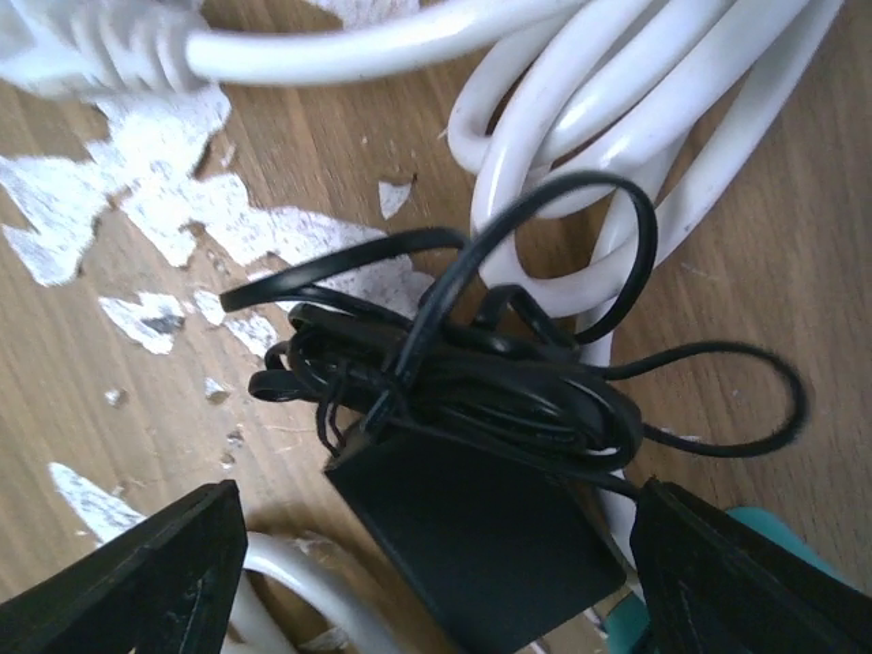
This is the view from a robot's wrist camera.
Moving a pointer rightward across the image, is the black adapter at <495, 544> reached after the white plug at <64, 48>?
yes
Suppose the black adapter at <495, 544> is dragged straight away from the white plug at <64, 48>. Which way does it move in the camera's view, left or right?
right
